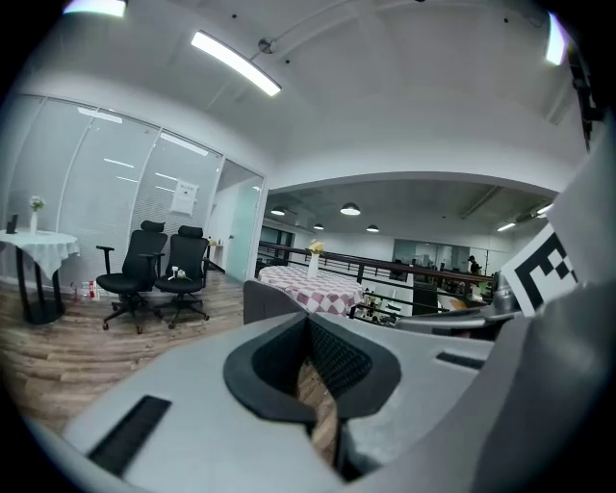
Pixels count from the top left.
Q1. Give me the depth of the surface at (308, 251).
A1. It's about 2.37 m away.

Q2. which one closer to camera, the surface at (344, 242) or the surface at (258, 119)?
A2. It's the surface at (258, 119).

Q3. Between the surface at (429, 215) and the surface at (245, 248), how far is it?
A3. About 7.08 m apart.

